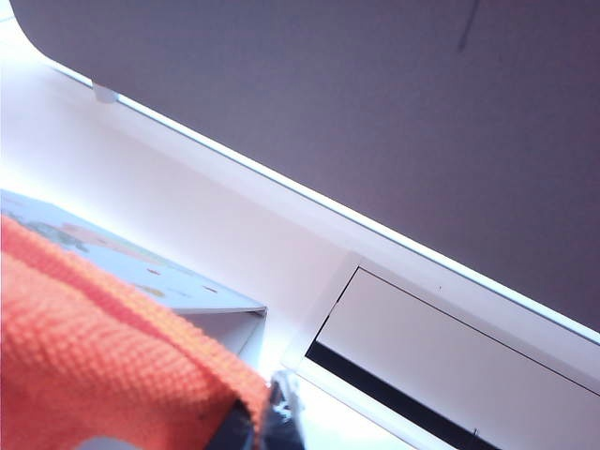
1. Is there a flat rectangular panel in view? (yes/no)
yes
2. Camera distance of point column 284, row 50?
~12.0 in
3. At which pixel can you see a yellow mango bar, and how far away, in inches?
I can't spot any yellow mango bar.
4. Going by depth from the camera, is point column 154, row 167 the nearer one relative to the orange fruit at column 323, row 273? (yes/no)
This image doesn't seem to have an orange fruit in it.
5. Checking: how far is point column 565, row 189 from my camera right now?
~10.5 in
